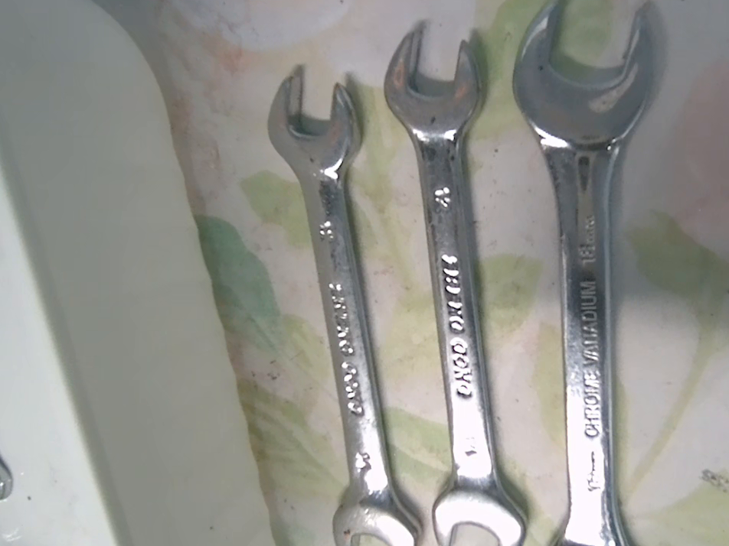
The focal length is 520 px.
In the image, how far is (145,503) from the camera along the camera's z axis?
14.4 cm

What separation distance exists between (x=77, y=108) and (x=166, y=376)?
0.068m

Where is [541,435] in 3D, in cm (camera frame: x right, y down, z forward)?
(5.5, 4.7, 15.0)

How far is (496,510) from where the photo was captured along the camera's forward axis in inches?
6.16

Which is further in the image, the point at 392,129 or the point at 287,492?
the point at 287,492

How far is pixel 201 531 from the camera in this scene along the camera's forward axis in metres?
0.162

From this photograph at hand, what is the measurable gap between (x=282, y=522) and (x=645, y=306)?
145 millimetres

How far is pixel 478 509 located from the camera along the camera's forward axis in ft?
0.521

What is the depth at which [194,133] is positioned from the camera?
18.0 centimetres

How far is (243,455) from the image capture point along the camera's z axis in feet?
0.608

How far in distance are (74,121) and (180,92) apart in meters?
0.042

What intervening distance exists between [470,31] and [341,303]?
0.083 metres

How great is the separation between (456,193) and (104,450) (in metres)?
0.105

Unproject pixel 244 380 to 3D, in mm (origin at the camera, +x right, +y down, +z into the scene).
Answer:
(-39, 35, 190)

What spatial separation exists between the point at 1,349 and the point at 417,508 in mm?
171

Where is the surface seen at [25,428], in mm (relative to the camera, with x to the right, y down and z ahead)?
(-129, 58, 234)

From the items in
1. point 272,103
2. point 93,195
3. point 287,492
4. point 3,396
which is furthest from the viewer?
point 3,396

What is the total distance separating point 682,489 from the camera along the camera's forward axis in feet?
0.440

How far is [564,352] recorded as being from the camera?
0.141 m

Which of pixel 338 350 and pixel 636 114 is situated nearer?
pixel 636 114

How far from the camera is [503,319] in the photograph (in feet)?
0.486

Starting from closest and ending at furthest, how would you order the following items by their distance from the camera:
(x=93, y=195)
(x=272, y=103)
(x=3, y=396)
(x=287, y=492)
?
(x=93, y=195) < (x=272, y=103) < (x=287, y=492) < (x=3, y=396)

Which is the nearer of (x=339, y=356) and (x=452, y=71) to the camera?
(x=452, y=71)
